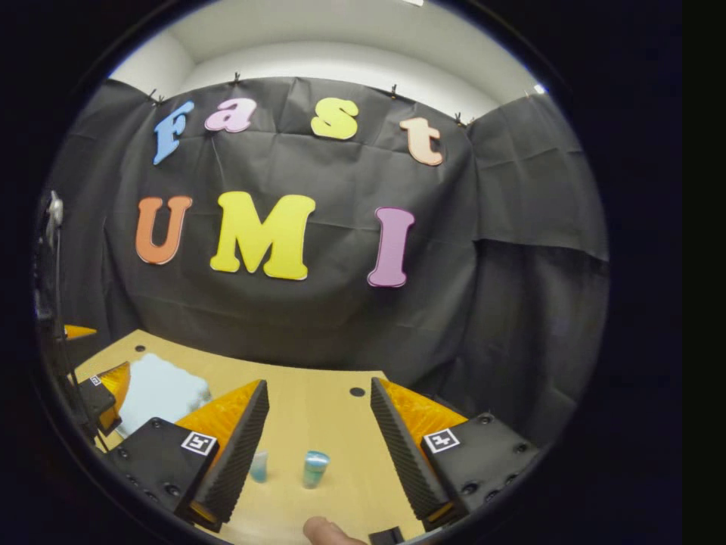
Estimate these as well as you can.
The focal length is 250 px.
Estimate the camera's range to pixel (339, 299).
I'd estimate 81.3 cm.

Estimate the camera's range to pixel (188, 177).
I'd estimate 71.4 cm.

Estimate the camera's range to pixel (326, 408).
I'd estimate 59.2 cm.

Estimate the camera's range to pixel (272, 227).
I'd estimate 75.2 cm.

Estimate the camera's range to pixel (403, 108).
I'd estimate 92.5 cm.

